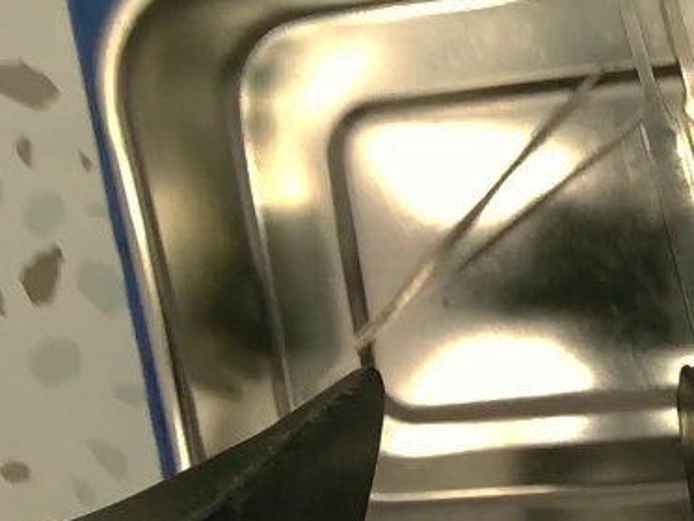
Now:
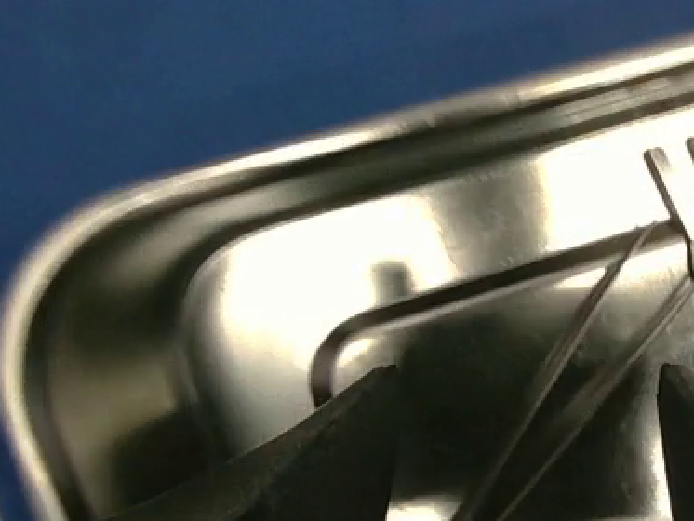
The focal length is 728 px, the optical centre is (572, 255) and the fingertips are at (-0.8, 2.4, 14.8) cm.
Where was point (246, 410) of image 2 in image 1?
[279, 164]
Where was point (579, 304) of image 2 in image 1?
[541, 127]
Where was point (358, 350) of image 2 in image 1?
[366, 133]
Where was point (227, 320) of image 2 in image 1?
[273, 90]
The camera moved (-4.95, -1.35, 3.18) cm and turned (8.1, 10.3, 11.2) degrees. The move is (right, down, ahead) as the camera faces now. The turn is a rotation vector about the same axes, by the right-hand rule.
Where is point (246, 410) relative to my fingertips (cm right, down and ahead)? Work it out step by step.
Match in image 1: (279, 164)
Lens distortion: small
Corrected for the turn = (279, 164) rotated by (-8.1, -10.3, -11.2) degrees = (111, 341)
Shift in x = 111 − 246 = -135 px
Pixels from centre = 111 − 572 = -461 px
Depth = (focal length × move right − pixels from centre × move ahead) ÷ shift = (728 × (-4.95) − (-461) × 3.18) ÷ (-135) = (-3603.6 − (-1465.98)) ÷ (-135) = -2137.62 ÷ (-135) = 15.8 cm
Right of the camera = (x − centre x) × depth ÷ focal length = (246 − 572) × 15.8 ÷ 728 = -7.1 cm
Down from the camera = (y − centre y) × depth ÷ focal length = (410 − 255) × 15.8 ÷ 728 = 3.4 cm
Offset = (right, down, depth) − fingertips = (-7.1, 3.4, 15.8) − (-0.8, 2.4, 14.8) = (-6.3, 1.0, 1.0) cm
Would closing now pinch that exact spot? no
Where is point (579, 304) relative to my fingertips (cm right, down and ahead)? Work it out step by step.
Match in image 1: (541, 127)
Lens distortion: small
Corrected for the turn = (541, 127) rotated by (-8.1, -10.3, -11.2) degrees = (395, 250)
Shift in x = 395 − 579 = -184 px
Pixels from centre = 395 − 572 = -177 px
Depth = (focal length × move right − pixels from centre × move ahead) ÷ shift = (728 × (-4.95) − (-177) × 3.18) ÷ (-184) = (-3603.6 − (-562.86)) ÷ (-184) = -3040.74 ÷ (-184) = 16.5 cm
Right of the camera = (x − centre x) × depth ÷ focal length = (579 − 572) × 16.5 ÷ 728 = 0.2 cm
Down from the camera = (y − centre y) × depth ÷ focal length = (304 − 255) × 16.5 ÷ 728 = 1.1 cm
Offset = (right, down, depth) − fingertips = (0.2, 1.1, 16.5) − (-0.8, 2.4, 14.8) = (1.0, -1.3, 1.7) cm
Would closing now pinch that exact spot? no
